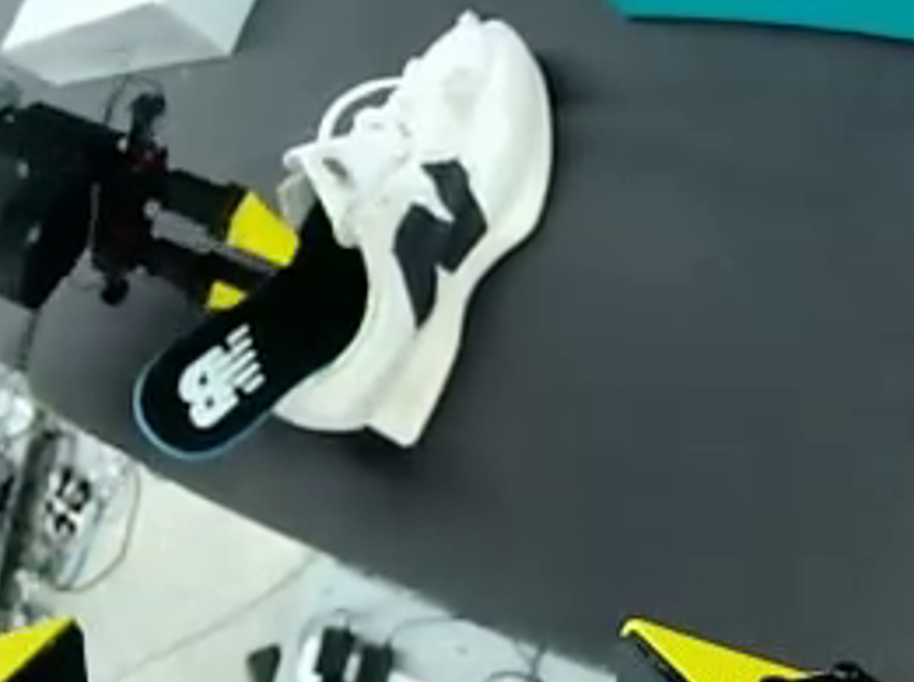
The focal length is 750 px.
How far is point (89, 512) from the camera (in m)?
1.822
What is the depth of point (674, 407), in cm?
37.8
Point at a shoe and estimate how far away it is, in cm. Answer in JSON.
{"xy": [425, 169], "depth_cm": 41.6}
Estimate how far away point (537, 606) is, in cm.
39.8
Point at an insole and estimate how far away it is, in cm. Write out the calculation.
Pixel: (215, 386)
Edge pixels: (223, 311), (292, 390)
Apparent span = √((292 - 223)² + (390 - 311)²) = 105 px
Real span ≈ 5.3 cm
Distance = focal length × real span / apparent span = 750 × 5.3 / 105 = 37.9 cm
